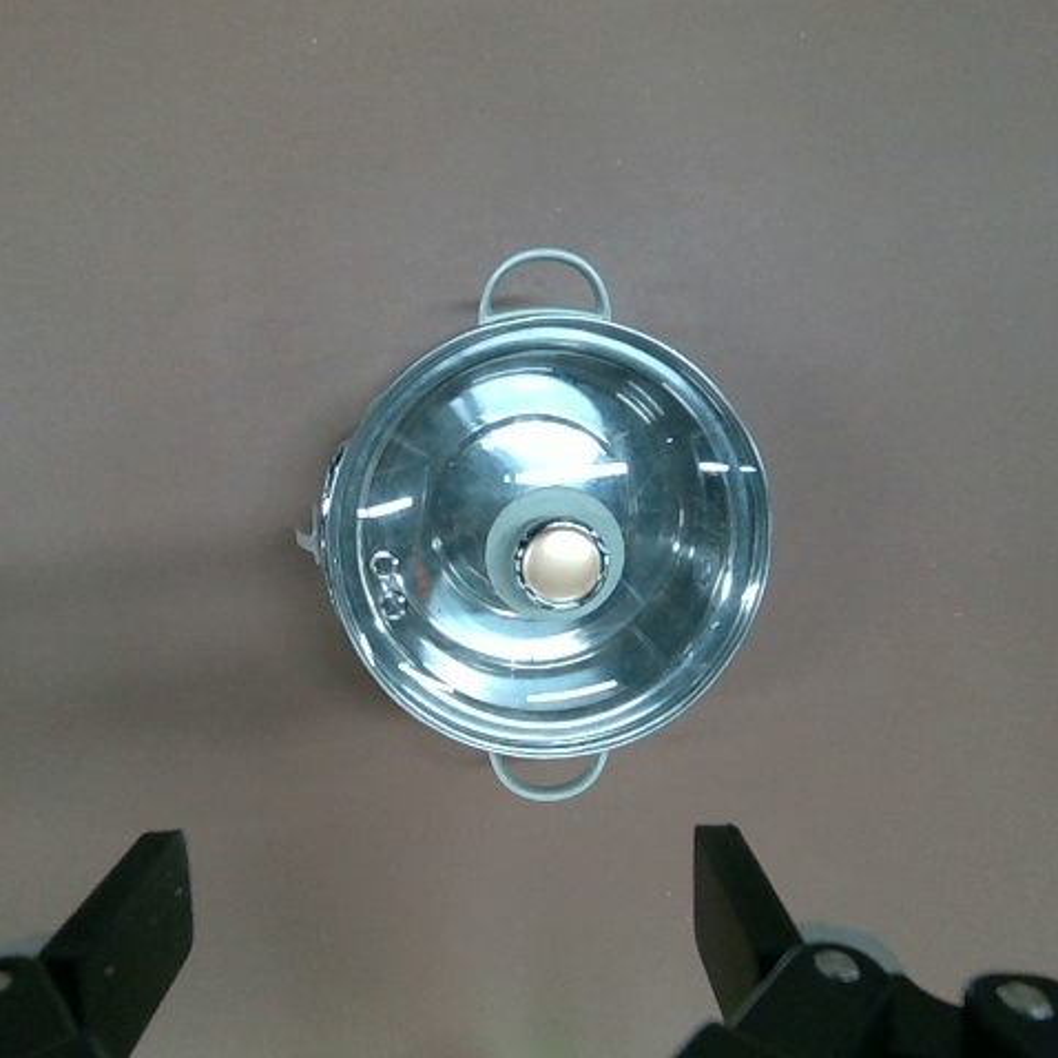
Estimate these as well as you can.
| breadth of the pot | 242 mm |
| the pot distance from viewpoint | 408 mm |
